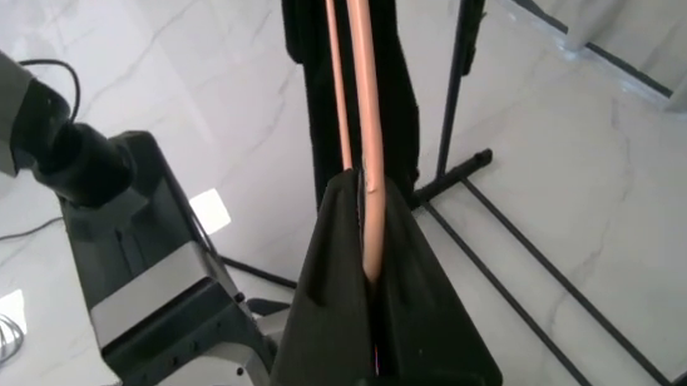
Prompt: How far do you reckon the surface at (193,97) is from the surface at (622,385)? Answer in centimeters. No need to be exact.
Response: 159 centimeters

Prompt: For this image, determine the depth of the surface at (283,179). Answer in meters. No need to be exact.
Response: 1.32 meters

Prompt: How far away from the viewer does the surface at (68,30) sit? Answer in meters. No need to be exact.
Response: 1.91 meters

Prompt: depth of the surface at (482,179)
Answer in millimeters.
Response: 1258 millimeters

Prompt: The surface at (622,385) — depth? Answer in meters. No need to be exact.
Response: 0.94 meters

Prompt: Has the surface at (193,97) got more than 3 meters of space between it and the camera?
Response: no

